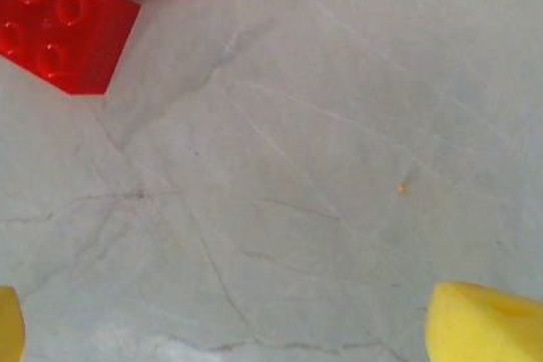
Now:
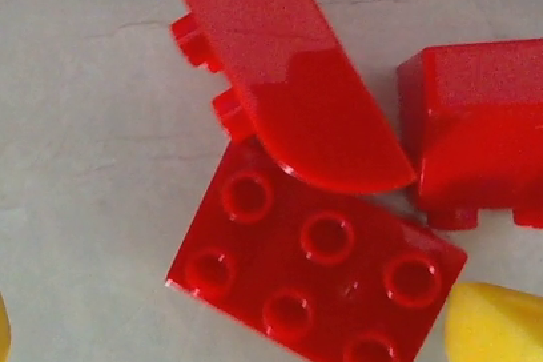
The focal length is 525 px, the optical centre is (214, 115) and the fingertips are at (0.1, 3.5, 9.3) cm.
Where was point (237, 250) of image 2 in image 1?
out of view
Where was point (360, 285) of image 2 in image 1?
[47, 16]
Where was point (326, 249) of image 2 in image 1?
out of view
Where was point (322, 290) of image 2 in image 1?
[30, 22]
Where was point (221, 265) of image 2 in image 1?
out of view
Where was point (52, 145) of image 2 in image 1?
out of view
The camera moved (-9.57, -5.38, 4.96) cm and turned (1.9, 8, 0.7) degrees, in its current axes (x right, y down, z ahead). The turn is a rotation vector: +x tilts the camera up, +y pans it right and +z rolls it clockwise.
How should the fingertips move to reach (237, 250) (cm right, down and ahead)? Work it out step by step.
In image 1: out of view, so can't triangulate
Estimated depth ~ 10.0 cm
Right of the camera = (x - centre x) * depth / focal length = (237 - 214) * 10.0 / 525 = 0.4 cm
Down from the camera = (y - centre y) * depth / focal length = (250 - 115) * 10.0 / 525 = 2.6 cm
From the fingertips = (right, down, depth) - fingertips = (0.4, 2.6, 10.0) - (0.1, 3.5, 9.3) = (0.3, -0.9, 0.7) cm
Between the fingers? maybe
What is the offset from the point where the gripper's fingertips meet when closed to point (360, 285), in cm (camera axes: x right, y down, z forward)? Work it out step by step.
In image 1: (47, 16)
Lens distortion: small
With the camera's turn undone = (47, 16) rotated by (-1.9, -8, -0.7) degrees = (-38, 31)
Parallax in x = -38 - 360 = -398 px
Pixels from centre = -38 - 214 = -252 px
Depth = (focal length * move right - pixels from centre * move ahead) / parallax = (525 * (-9.57) - (-252) * 4.96) / (-398) = (-5024.25 - (-1249.92)) / (-398) = -3774.33 / (-398) = 9.5 cm
Right of the camera = (x - centre x) * depth / focal length = (360 - 214) * 9.5 / 525 = 2.6 cm
Down from the camera = (y - centre y) * depth / focal length = (285 - 115) * 9.5 / 525 = 3.1 cm
From the fingertips = (right, down, depth) - fingertips = (2.6, 3.1, 9.5) - (0.1, 3.5, 9.3) = (2.5, -0.4, 0.2) cm
Between the fingers? maybe
